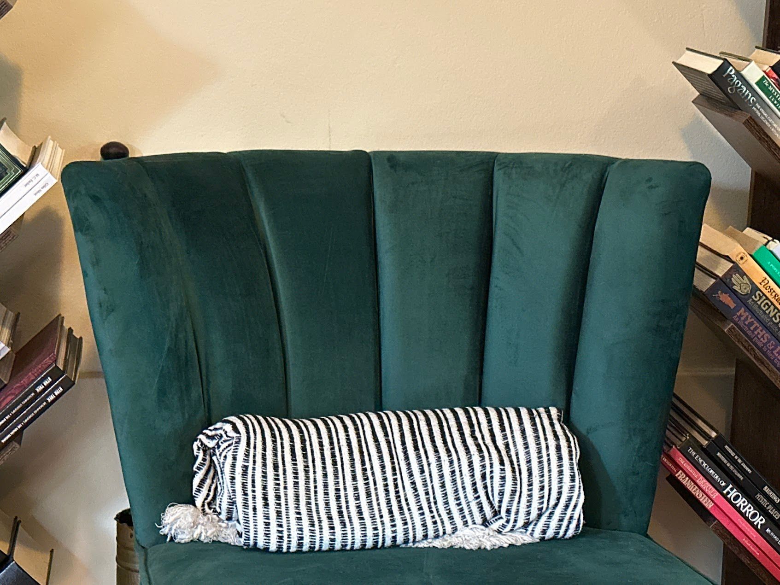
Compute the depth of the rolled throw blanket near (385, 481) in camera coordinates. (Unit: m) About 1.252m from the camera.
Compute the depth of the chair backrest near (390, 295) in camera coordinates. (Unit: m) About 1.356m from the camera.
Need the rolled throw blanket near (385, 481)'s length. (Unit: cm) Best guess, 42.7cm.
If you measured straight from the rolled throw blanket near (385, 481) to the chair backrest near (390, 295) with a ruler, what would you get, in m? It comes to 0.216m.
